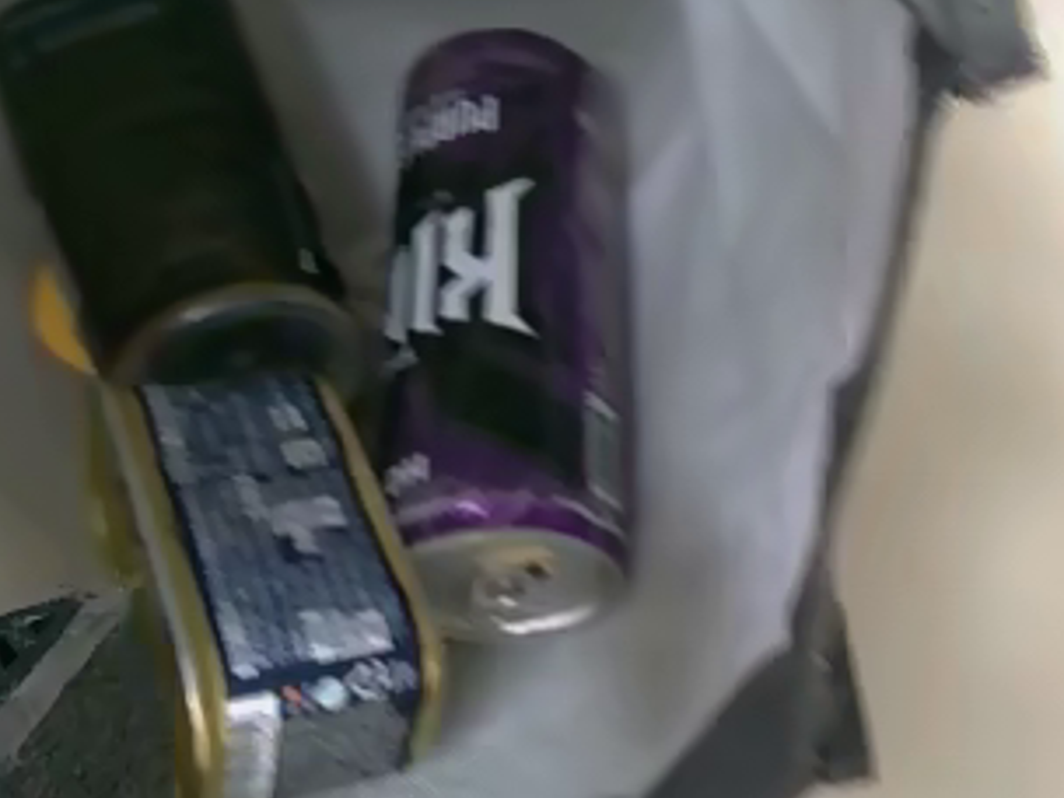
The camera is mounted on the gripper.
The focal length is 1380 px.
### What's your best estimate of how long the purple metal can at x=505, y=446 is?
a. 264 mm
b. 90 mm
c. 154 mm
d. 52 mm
c.

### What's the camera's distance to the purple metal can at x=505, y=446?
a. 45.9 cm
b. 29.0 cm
b.

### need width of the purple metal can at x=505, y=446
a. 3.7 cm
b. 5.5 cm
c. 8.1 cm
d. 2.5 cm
b.

